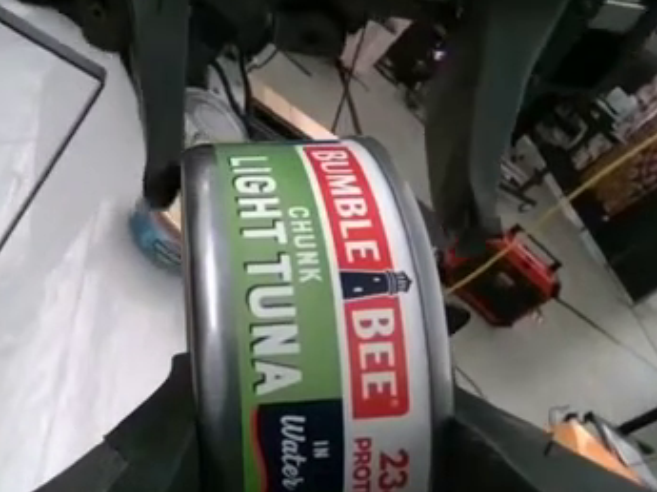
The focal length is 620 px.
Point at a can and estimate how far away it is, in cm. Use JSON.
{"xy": [315, 317], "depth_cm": 8.4}
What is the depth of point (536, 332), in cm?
340.4
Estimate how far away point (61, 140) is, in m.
0.528
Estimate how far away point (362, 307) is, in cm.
8.5
